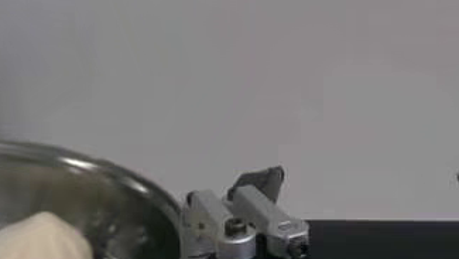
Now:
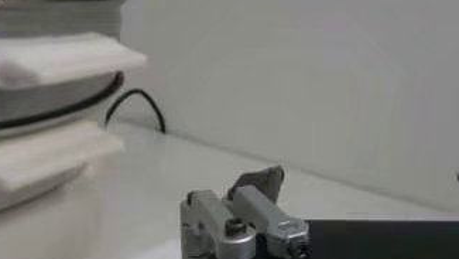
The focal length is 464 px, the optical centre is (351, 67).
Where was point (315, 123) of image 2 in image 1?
out of view
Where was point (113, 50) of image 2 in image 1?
out of view
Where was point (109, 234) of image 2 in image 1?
out of view
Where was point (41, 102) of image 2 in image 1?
out of view
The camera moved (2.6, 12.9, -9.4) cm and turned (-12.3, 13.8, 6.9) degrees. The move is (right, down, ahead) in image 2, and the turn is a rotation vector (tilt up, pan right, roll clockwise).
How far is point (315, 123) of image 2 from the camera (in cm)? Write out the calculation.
Same point in image 1: out of view, so can't triangulate
Depth by eye ≈ 61.9 cm
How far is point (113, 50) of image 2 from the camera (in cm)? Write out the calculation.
Same point in image 1: out of view, so can't triangulate
Depth by eye ≈ 29.8 cm
